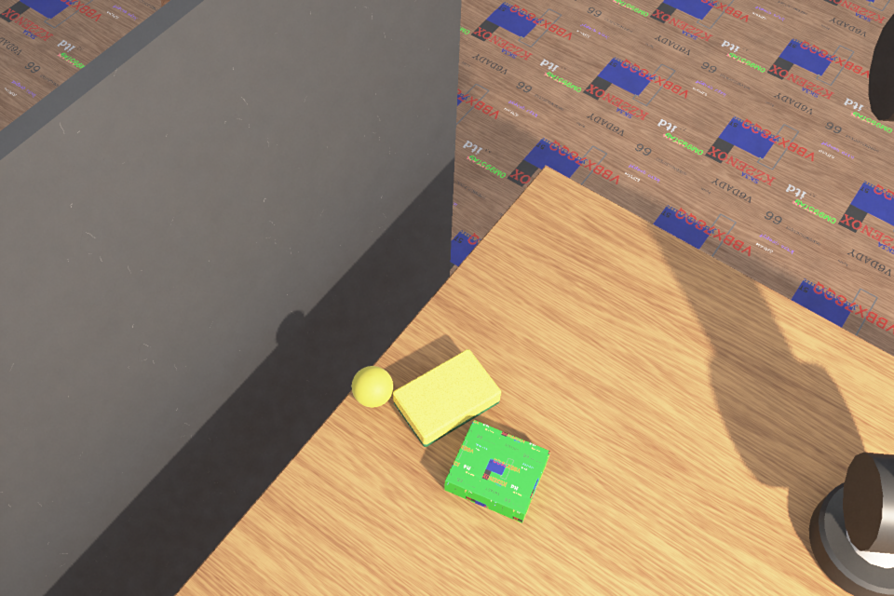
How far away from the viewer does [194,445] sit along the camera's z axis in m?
1.09

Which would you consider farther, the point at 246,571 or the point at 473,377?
the point at 473,377

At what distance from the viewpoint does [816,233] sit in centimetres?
189.2

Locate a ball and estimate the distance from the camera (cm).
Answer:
[372,386], 96.7 cm

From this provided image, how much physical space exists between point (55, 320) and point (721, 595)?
64.8 centimetres

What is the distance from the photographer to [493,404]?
1.00 meters

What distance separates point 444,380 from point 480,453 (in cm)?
8.9

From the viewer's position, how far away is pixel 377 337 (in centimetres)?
142.3

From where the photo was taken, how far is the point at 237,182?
2.904 feet

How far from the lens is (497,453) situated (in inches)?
37.17

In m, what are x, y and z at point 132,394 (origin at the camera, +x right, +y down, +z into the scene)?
(-0.305, 0.094, 0.924)

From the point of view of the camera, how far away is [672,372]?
102.9 centimetres

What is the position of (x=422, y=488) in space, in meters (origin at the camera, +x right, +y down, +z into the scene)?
(-0.025, 0.191, 0.953)

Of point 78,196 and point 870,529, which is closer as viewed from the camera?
point 78,196

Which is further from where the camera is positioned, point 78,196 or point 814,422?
point 814,422

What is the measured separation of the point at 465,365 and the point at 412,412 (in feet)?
0.25

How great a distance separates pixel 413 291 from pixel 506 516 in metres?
0.57

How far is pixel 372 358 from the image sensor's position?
4.767 feet
